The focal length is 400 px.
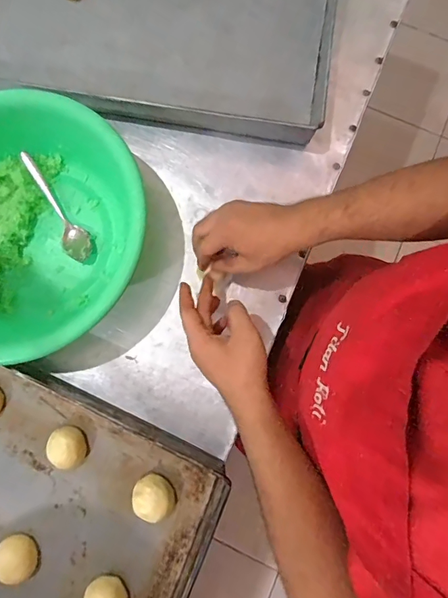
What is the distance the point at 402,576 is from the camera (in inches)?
10.09

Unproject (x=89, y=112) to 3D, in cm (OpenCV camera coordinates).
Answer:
(-16.0, -22.1, 43.5)

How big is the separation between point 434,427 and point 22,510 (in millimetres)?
495

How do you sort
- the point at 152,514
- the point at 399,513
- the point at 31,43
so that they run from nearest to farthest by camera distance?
the point at 399,513 → the point at 152,514 → the point at 31,43

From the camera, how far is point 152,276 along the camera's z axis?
0.548 meters

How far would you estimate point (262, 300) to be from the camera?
1.809ft

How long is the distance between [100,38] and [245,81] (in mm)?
228

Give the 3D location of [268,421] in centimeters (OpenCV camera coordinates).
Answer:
(4.1, 11.5, 40.4)

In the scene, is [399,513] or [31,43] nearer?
[399,513]

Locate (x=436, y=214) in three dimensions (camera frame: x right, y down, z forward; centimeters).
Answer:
(21.3, -8.8, 40.3)

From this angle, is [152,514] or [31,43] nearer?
[152,514]

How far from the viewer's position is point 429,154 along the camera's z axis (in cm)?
146.6

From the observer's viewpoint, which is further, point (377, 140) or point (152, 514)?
point (377, 140)

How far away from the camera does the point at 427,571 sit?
0.791 feet

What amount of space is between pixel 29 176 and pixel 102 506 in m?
0.441

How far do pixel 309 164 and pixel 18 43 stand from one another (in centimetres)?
48.1

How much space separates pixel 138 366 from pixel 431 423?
36.9 centimetres

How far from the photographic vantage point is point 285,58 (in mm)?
571

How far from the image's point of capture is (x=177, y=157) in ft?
1.809

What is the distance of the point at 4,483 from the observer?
20.13 inches

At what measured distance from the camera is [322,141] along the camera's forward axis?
22.44 inches

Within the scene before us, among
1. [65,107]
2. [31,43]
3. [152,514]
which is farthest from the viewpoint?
[31,43]

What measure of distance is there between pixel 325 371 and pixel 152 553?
32.8 centimetres
